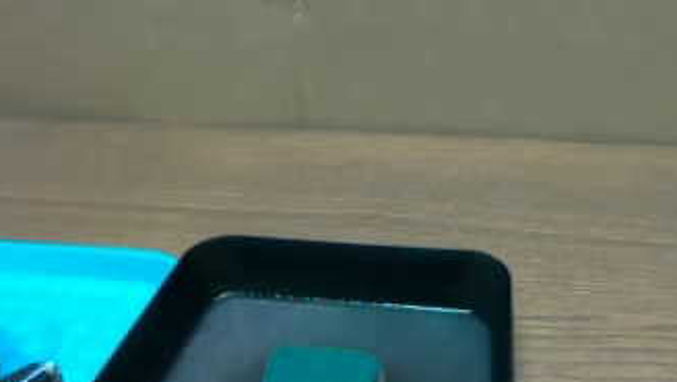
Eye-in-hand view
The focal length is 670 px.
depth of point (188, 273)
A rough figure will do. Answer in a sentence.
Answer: In this image, the depth of point (188, 273) is roughly 398 millimetres.
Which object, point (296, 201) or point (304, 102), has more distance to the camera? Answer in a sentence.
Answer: Between point (296, 201) and point (304, 102), the more distant from the lens is point (304, 102).
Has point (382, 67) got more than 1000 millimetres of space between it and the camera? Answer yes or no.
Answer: no
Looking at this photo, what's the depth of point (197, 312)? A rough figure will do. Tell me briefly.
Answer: The picture puts point (197, 312) at a depth of 403 millimetres.
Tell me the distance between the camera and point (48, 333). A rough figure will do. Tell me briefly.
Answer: The camera sees point (48, 333) at a depth of 400 millimetres.
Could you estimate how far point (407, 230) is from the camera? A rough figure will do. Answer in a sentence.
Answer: From the viewpoint of this photo, point (407, 230) is 484 millimetres away.
